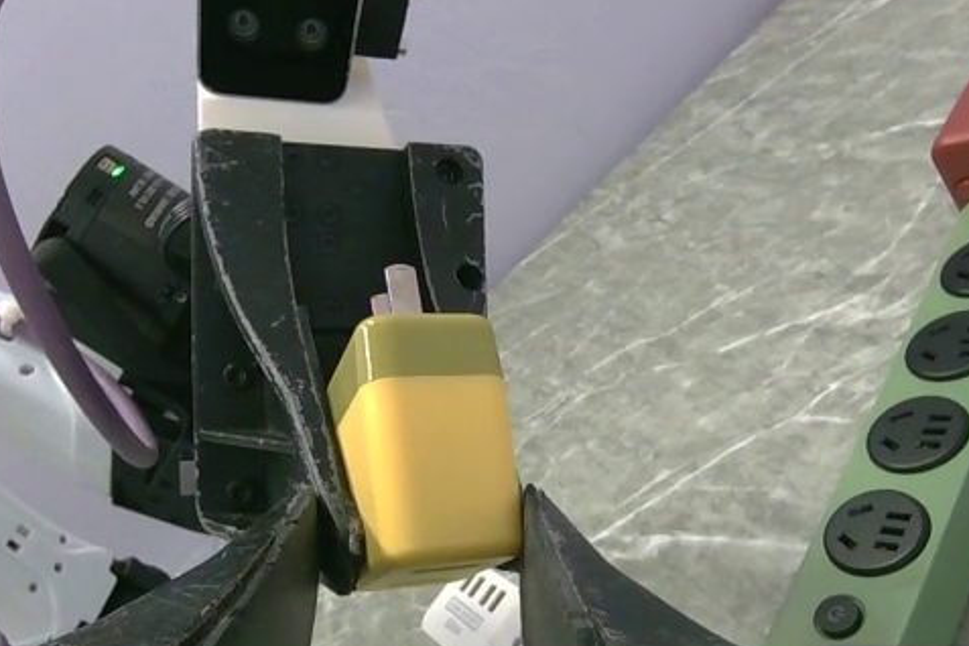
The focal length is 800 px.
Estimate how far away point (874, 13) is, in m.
0.583
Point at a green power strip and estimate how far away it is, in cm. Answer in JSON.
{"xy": [898, 549], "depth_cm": 27.4}
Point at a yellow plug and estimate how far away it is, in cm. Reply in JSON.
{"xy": [419, 395], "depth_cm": 13.8}
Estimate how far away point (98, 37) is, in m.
0.636
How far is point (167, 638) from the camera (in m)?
0.080
